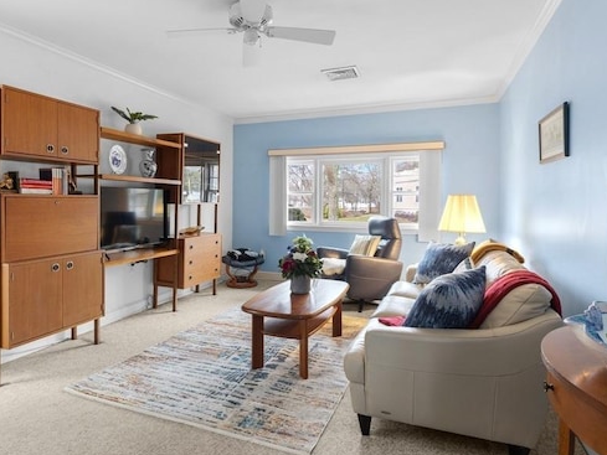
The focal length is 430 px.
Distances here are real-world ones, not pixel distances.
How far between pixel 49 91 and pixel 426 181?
434 cm

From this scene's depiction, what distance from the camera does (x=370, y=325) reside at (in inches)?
89.5

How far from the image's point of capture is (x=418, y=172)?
5.76 m

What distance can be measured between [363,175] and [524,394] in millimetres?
4433

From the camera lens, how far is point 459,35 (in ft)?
11.2

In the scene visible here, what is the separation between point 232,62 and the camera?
395 centimetres

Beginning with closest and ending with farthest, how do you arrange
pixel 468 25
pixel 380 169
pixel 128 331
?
pixel 468 25 → pixel 128 331 → pixel 380 169

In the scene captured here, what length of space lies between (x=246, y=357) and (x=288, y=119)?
13.0 ft

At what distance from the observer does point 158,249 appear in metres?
4.47

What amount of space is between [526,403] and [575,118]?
60.4 inches

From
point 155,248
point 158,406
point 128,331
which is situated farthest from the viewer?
point 155,248

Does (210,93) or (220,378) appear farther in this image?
(210,93)

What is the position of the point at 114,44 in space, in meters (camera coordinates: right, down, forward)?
(-1.53, -1.49, 3.44)

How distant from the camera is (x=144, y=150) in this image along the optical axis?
446cm

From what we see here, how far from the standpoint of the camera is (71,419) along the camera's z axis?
7.47ft

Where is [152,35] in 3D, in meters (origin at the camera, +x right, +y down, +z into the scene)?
(-1.17, -1.48, 3.29)

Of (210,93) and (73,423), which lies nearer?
(73,423)

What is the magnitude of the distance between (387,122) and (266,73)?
2.12 metres

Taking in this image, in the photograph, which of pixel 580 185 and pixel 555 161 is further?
pixel 555 161

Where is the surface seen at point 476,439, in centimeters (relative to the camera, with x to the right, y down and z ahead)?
(87, 108, 220)

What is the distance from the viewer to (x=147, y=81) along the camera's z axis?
448 cm

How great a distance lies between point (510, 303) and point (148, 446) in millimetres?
1867

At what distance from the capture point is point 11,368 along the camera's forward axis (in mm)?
2941
